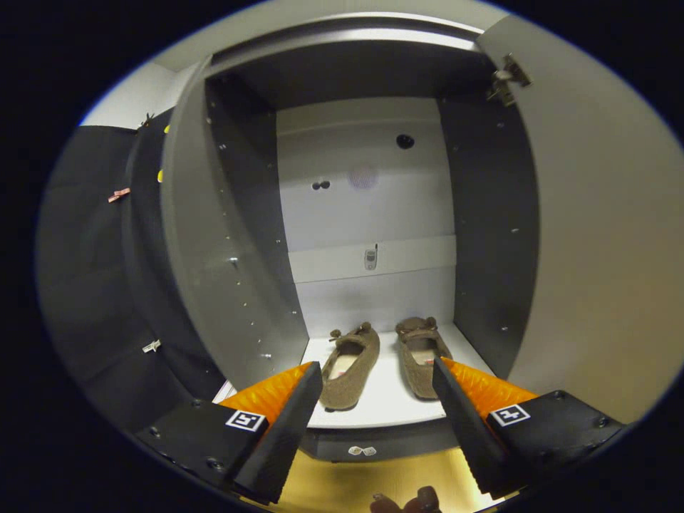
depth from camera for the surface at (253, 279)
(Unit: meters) Around 0.314 m.
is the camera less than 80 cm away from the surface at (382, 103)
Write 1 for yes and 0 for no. 1
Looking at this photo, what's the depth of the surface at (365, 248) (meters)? Close to 0.461 m.
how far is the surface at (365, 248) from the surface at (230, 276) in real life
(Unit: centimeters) Looks like 27.7 cm.
